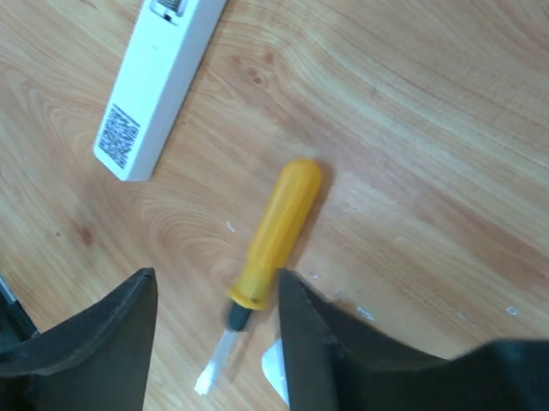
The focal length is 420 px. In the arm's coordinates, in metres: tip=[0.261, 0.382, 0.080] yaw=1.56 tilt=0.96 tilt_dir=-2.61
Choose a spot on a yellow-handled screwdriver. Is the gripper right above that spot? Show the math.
Yellow-handled screwdriver: pixel (276, 236)
Where the gripper would land: (286, 254)
Gap right in the picture ≈ 0.002 m
Gap up in the picture ≈ 0.010 m
Picture right, in the arm's axes = (cos(yaw), sin(yaw)) = (cos(1.56), sin(1.56)) = (0.011, 1.000)
Picture up, in the arm's axes = (-sin(yaw), cos(yaw)) = (-1.000, 0.011)
Move = gap right · picture right + gap up · picture up = 0.002 · (0.011, 1.000) + 0.010 · (-1.000, 0.011) = (-0.010, 0.002) m
Goal = tip + move = (0.261, 0.382) + (-0.010, 0.002) = (0.251, 0.384) m
Length of the move = √((-0.010)² + 0.002²) = 0.010 m
Lined up (within 0.02 m)? 0.010 < 0.02, so yes
